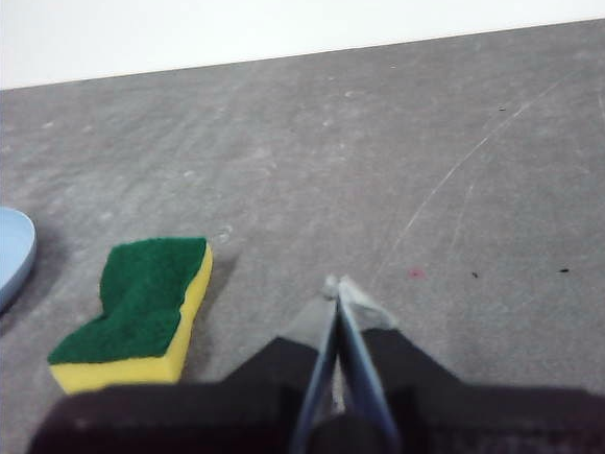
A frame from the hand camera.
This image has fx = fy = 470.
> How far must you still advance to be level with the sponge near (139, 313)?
The forward distance from the fingertips along the tool axis to the sponge near (139, 313) is 0.113 meters.
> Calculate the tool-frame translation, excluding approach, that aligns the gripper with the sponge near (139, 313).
Aligning the claw with the sponge near (139, 313) in the gripper's frame takes 0.114 meters left and 0.084 meters down.
